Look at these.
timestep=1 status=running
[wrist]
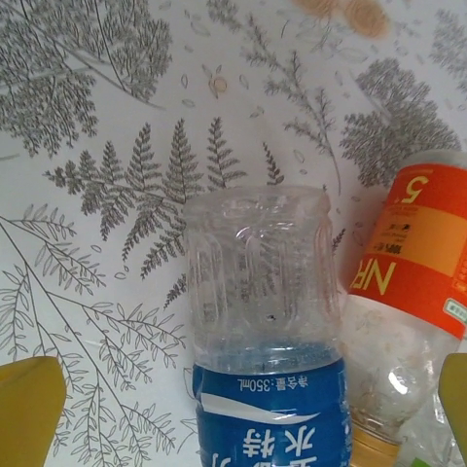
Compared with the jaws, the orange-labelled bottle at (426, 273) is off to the right.
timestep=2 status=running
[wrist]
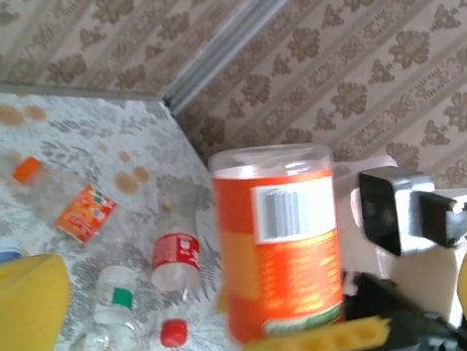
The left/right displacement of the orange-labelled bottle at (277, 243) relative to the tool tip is 0.7 cm to the right.
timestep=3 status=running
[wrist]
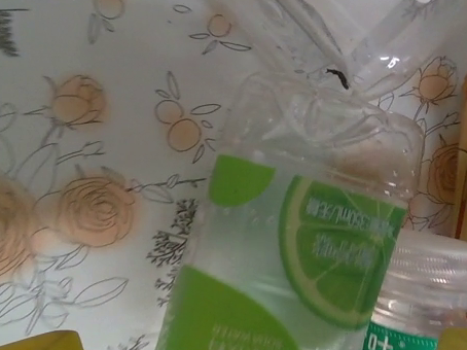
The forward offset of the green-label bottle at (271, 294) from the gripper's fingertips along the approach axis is 1.2 cm.
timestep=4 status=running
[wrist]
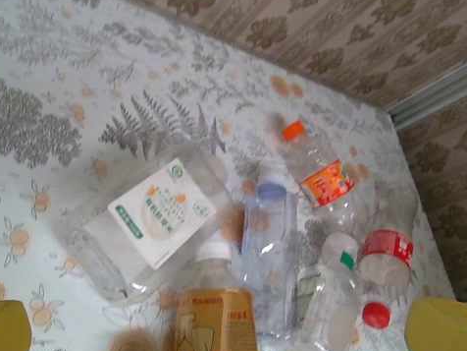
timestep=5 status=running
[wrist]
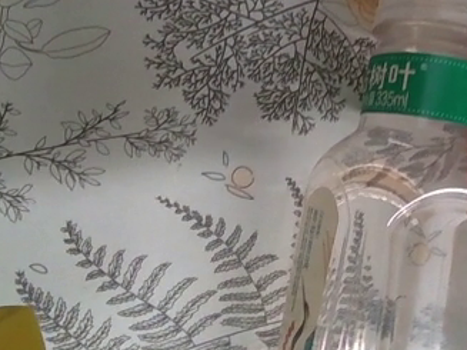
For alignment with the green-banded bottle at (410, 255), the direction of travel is right.
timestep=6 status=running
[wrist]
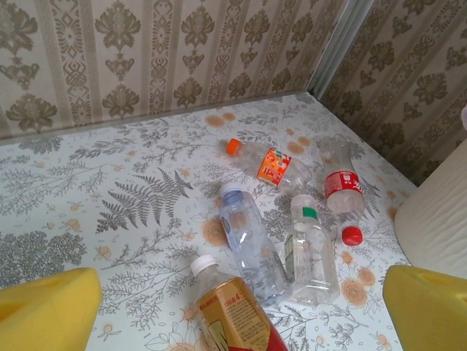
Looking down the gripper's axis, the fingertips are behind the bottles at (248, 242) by 23.4 cm.
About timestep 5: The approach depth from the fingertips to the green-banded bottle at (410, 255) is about 4.5 cm.
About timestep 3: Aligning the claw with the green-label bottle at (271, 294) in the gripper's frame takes 0.3 cm to the right and 0.7 cm up.
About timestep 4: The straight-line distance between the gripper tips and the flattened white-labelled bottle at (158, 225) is 21.4 cm.
